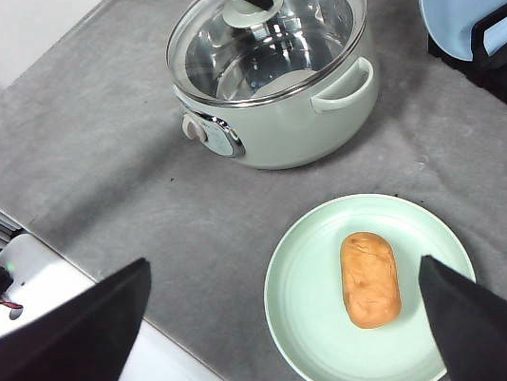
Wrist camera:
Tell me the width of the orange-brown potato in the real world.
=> about 51mm
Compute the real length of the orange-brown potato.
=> about 90mm
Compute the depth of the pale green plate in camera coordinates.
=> about 423mm
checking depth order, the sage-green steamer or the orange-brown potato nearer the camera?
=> the orange-brown potato
